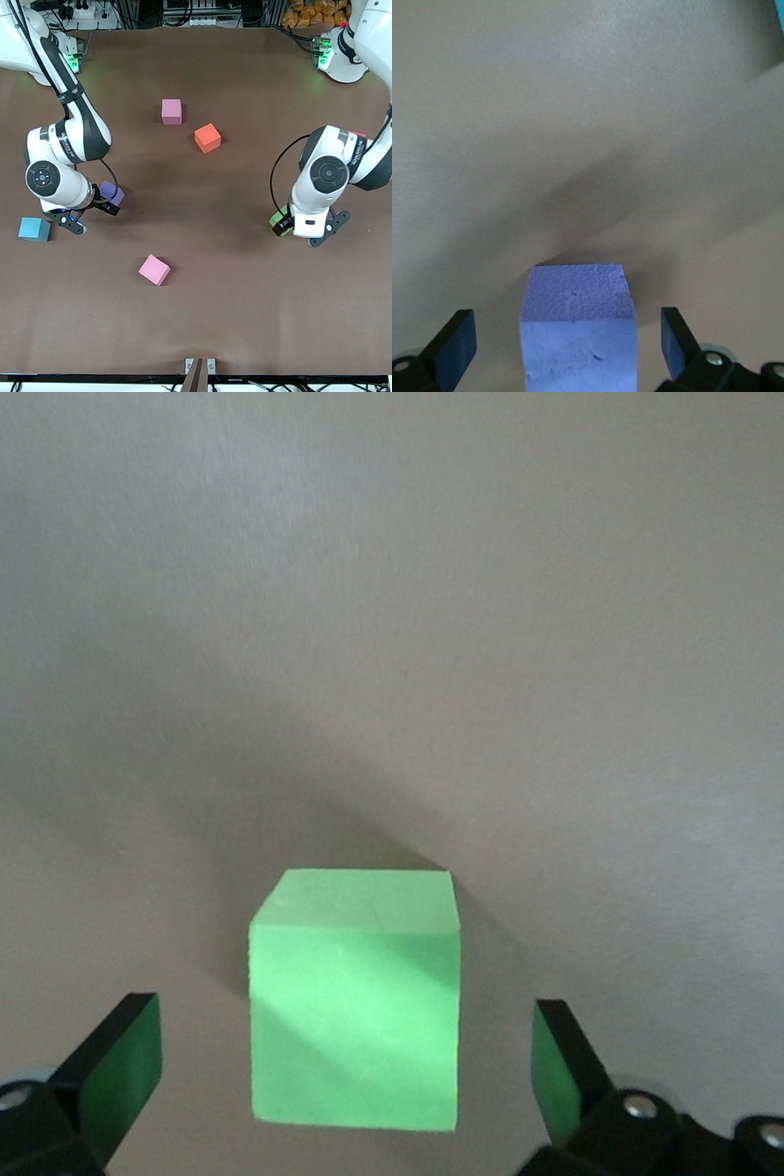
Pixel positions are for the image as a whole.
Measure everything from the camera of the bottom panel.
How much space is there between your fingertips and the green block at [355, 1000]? Close to 8 mm.
